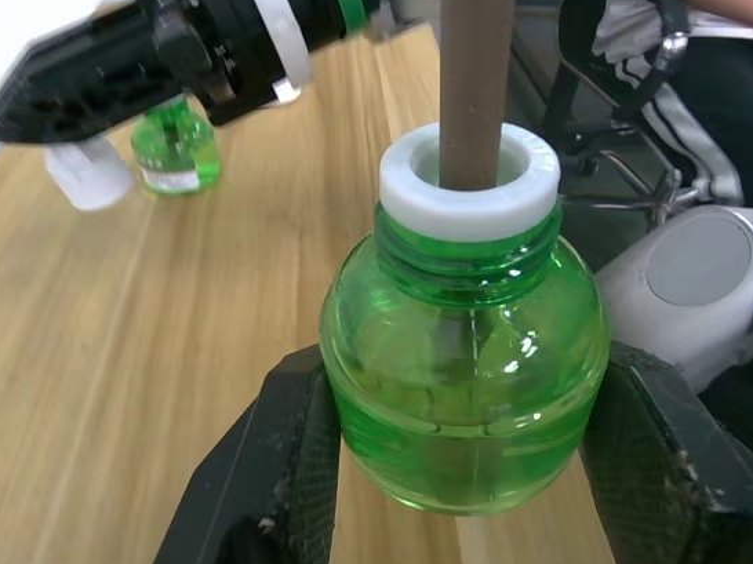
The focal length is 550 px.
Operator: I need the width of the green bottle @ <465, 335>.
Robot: 0.040 m
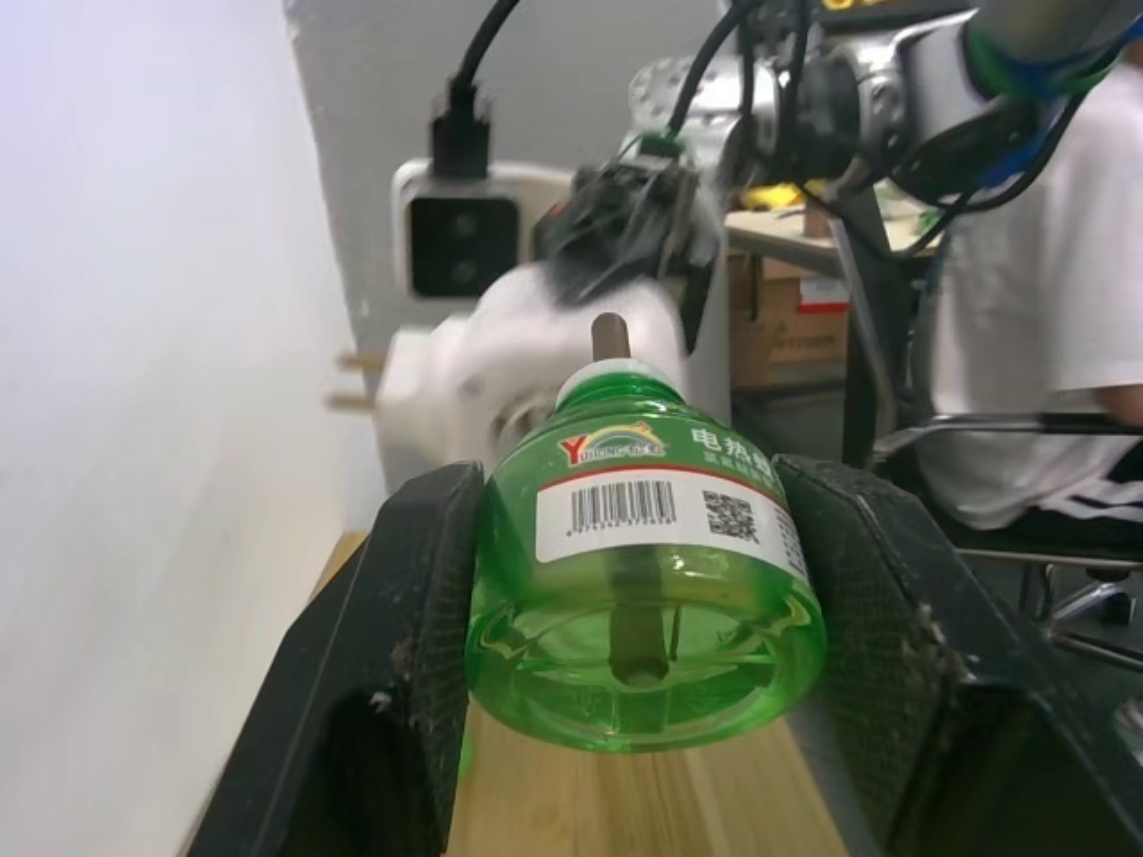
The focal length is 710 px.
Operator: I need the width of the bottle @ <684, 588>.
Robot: 0.046 m
